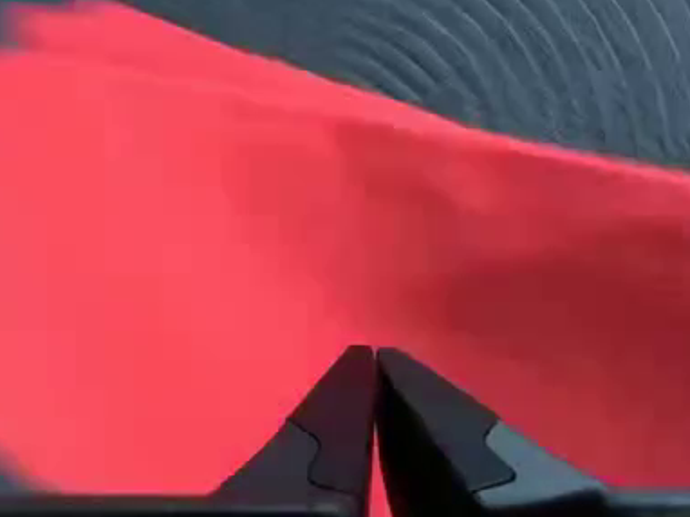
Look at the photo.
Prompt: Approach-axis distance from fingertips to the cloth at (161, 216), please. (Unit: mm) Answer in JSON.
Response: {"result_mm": 69}

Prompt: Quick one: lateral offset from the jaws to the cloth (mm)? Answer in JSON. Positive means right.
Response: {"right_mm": -60}

